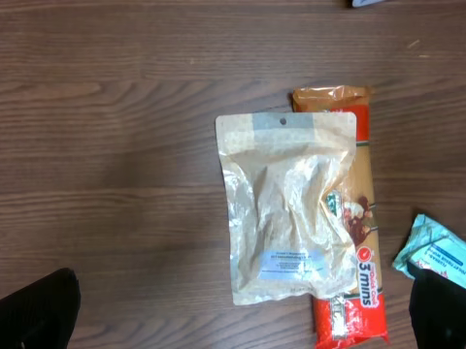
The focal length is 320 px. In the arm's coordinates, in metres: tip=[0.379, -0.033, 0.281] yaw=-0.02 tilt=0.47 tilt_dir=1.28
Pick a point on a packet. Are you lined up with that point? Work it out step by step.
Packet: at (287, 151)
Going straight down, the gripper lands at: (207, 201)
Gap right in the picture ≈ 0.088 m
Gap up in the picture ≈ 0.059 m
Picture right, in the arm's axes = (cos(yaw), sin(yaw)) = (cos(-0.02), sin(-0.02)) = (1.000, -0.020)
Picture up, in the arm's axes = (-sin(yaw), cos(yaw)) = (0.020, 1.000)
Move = gap right × picture right + gap up × picture up = 0.088 × (1.000, -0.020) + 0.059 × (0.020, 1.000) = (0.089, 0.057) m
Goal = tip + move = (0.379, -0.033) + (0.089, 0.057) = (0.468, 0.024) m
Length of the move = √(0.089² + 0.057²) = 0.106 m
Lined up (within 0.02 m)? 0.106 ≥ 0.02, so no
